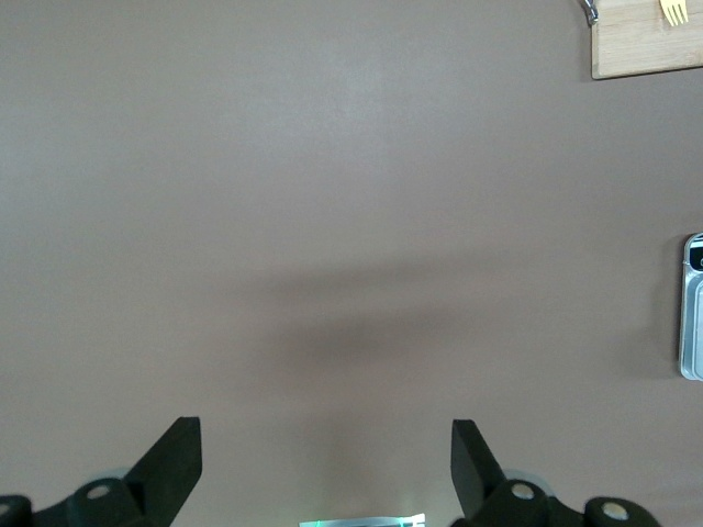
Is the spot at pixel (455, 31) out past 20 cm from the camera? Yes.
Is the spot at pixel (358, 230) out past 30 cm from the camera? Yes.
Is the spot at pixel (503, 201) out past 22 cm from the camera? Yes.
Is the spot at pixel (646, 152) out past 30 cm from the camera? Yes.
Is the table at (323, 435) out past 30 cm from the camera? Yes.
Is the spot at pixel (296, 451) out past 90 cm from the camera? No.
